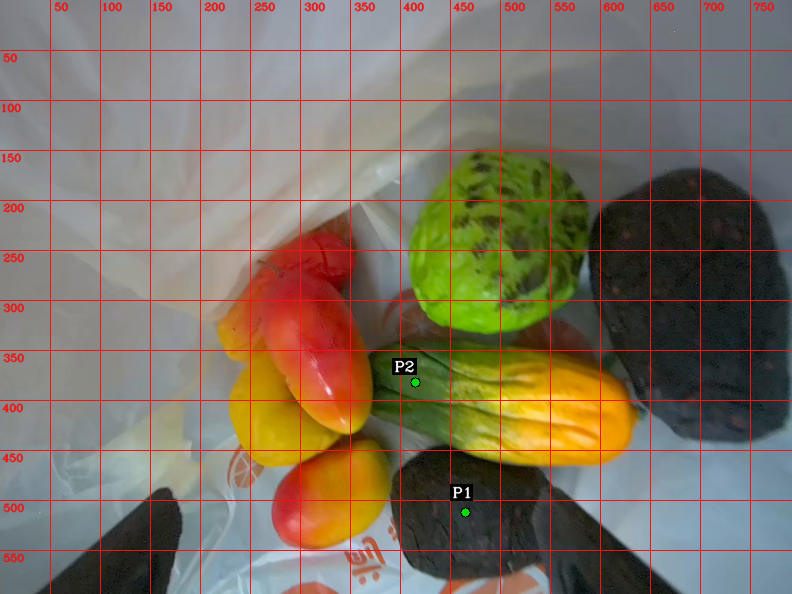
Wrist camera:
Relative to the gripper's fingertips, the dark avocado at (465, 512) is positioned forty-seven millimetres right, fifty-eight millimetres down and thirty-eight millimetres forward.
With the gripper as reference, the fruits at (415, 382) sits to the right.
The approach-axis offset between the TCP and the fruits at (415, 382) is seventy-seven millimetres.
